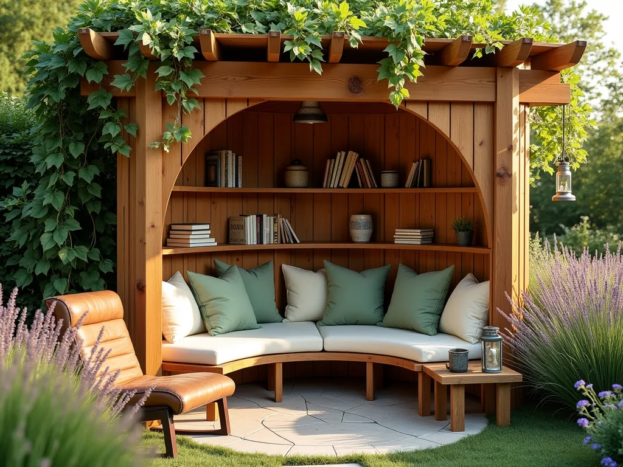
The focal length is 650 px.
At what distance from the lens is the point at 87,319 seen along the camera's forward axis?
13.2ft

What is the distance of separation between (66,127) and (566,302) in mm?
3764

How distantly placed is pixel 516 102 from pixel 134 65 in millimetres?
2735

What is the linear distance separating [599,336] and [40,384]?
12.1ft

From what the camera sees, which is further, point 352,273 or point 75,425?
point 352,273

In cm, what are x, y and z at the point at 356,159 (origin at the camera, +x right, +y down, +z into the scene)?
(42, -70, 604)

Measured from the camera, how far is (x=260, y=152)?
6137 millimetres

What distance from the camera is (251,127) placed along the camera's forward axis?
6086mm

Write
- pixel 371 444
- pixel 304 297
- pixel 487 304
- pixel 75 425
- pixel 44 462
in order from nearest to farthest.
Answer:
pixel 44 462
pixel 75 425
pixel 371 444
pixel 487 304
pixel 304 297

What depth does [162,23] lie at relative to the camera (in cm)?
412

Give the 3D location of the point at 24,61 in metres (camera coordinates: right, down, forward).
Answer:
(-6.22, -3.72, 13.98)

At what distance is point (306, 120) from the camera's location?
18.1ft

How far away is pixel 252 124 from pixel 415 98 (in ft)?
6.43

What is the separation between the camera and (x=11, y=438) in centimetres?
151

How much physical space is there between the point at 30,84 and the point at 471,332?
368 centimetres

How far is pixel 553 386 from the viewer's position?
4504 millimetres

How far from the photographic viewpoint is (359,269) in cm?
624

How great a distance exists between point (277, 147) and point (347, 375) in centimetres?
227

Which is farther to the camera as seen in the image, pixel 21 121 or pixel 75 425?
pixel 21 121

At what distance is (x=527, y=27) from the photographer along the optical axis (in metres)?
4.93

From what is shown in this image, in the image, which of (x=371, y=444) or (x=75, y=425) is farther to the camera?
(x=371, y=444)

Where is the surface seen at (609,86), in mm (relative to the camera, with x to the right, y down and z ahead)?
(7663, -3796, 16625)

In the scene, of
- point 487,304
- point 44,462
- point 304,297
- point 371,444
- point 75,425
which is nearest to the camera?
point 44,462
